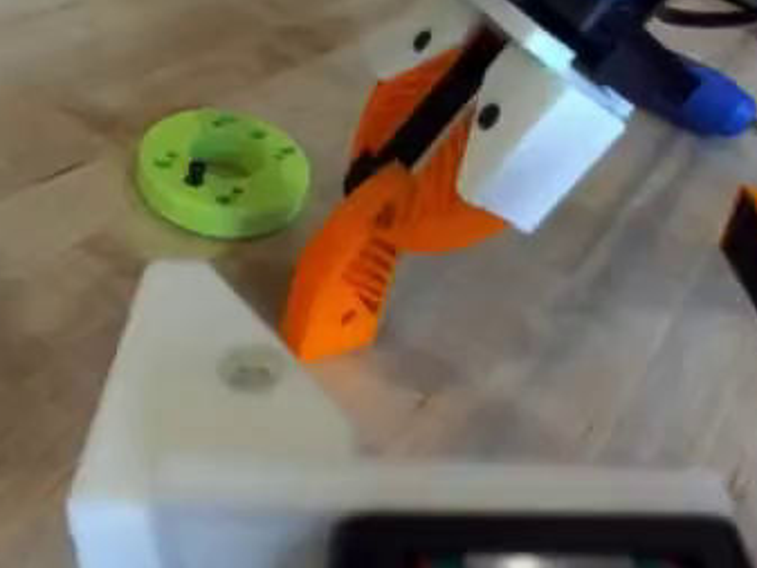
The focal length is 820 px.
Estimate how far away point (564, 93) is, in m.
0.269
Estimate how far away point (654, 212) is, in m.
0.530
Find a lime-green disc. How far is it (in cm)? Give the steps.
Location: (221, 169)
Opposite edges: (138, 173), (308, 173)
Size in pixels = 308 - 138 = 170 px
Physical size ≈ 8.8 cm
Depth = focal length * physical size / size in pixels = 820 * 8.8 / 170 = 42.4 cm
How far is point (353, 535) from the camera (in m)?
0.081
